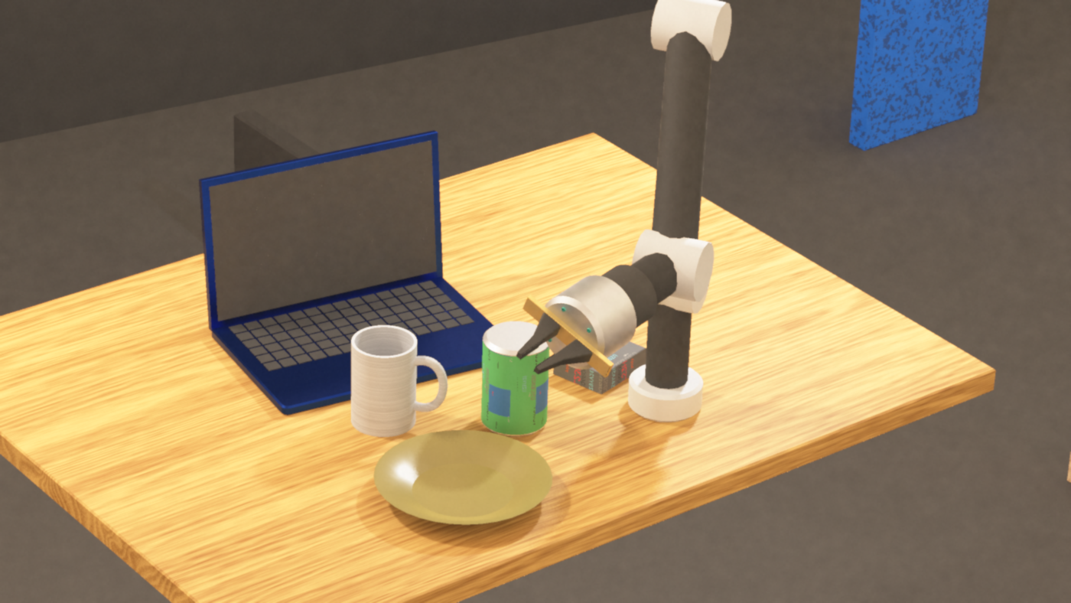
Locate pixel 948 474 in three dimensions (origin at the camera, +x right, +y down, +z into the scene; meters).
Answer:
(0.649, 0.272, 5.237)

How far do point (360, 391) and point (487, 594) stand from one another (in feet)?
4.194

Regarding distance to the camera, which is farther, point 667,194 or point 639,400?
point 639,400

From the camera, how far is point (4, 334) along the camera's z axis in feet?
12.675

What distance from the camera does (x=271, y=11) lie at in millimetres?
6328

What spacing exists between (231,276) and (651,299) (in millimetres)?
674

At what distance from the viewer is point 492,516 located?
353.7 cm

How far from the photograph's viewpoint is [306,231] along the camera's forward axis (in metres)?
3.883

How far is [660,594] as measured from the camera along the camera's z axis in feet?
16.132

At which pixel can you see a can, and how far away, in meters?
[512,382], 3.660 meters

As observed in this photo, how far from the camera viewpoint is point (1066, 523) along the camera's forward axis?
5124 millimetres

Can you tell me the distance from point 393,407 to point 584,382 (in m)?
0.245

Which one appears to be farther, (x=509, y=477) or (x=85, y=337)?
(x=85, y=337)

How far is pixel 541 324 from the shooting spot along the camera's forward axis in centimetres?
331.2

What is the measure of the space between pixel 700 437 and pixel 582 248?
1.507 feet

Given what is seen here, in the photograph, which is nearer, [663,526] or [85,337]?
[85,337]

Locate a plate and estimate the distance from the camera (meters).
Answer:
(463,477), 3.614 meters

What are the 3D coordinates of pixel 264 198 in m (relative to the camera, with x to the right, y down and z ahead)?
(-0.312, -0.118, 3.841)

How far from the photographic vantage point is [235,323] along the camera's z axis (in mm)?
3878
